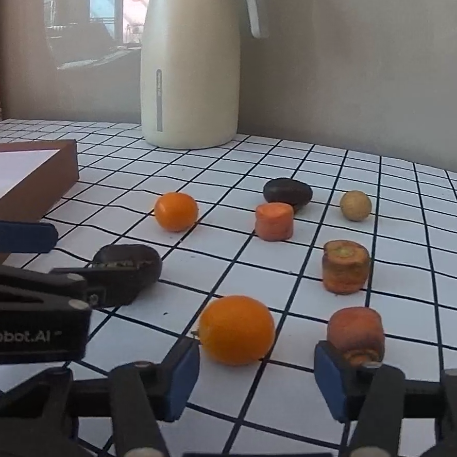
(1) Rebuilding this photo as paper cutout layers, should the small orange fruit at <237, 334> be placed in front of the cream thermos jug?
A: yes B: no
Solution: A
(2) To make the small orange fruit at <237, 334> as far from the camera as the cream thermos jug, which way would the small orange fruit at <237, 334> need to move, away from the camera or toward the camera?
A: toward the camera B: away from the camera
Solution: B
